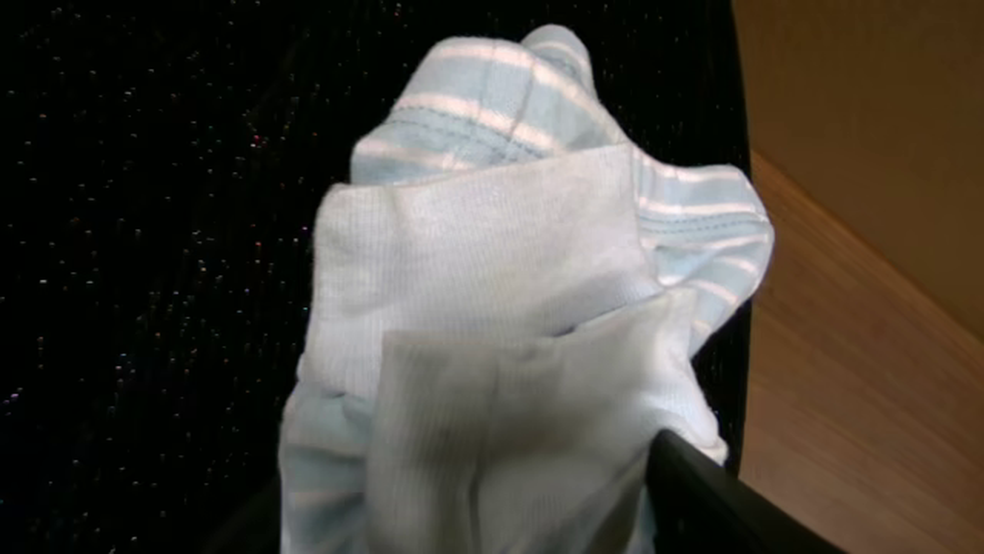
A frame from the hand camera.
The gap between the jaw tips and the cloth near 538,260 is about 3.9 cm.
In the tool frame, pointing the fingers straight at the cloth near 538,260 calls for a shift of 1.0 cm right and 3.2 cm up.
